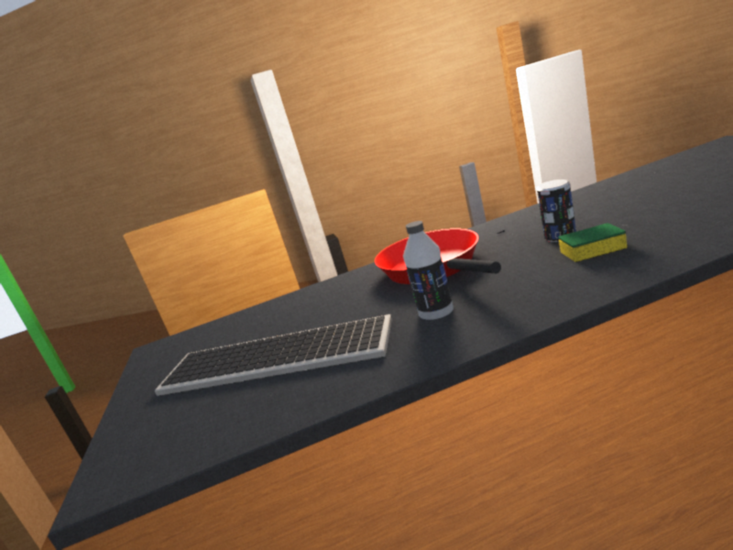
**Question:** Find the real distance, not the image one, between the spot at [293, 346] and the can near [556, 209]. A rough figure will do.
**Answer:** about 60cm

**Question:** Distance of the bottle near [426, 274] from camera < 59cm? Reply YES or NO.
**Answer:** NO

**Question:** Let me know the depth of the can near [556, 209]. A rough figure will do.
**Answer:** about 100cm

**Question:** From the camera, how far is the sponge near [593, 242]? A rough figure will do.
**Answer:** about 91cm

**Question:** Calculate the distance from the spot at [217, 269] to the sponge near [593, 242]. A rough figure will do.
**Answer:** about 209cm

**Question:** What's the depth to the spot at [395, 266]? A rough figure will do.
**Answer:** about 117cm

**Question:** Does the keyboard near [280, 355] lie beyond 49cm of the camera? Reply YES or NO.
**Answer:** YES

